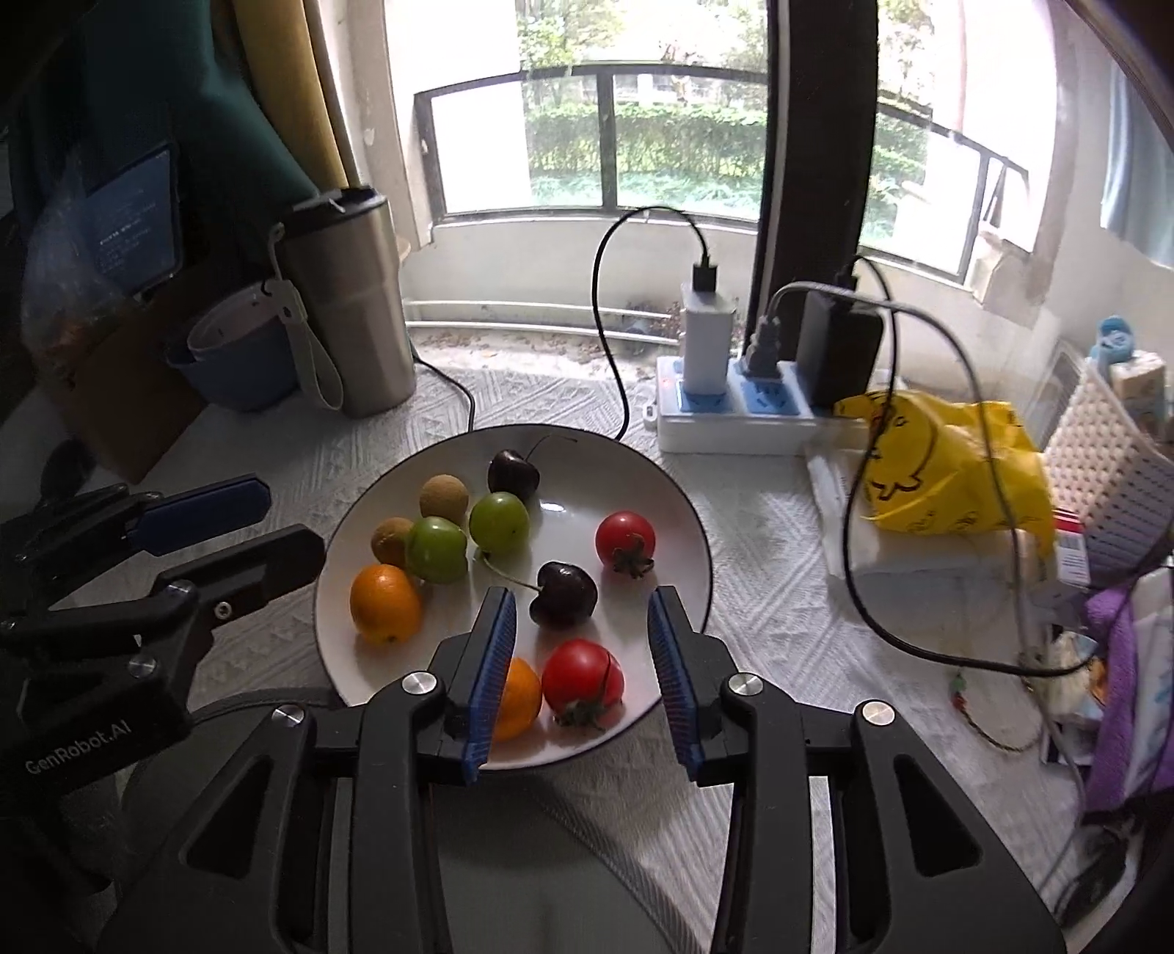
| width of the dark cherry at [569, 594] in scene | 2.4cm. |
| estimated depth of the tomato at [580, 677] | 14.6cm. |
| the white plate distance from lens | 23.5cm. |
| the dark cherry at [569, 594] z-depth | 17.8cm. |
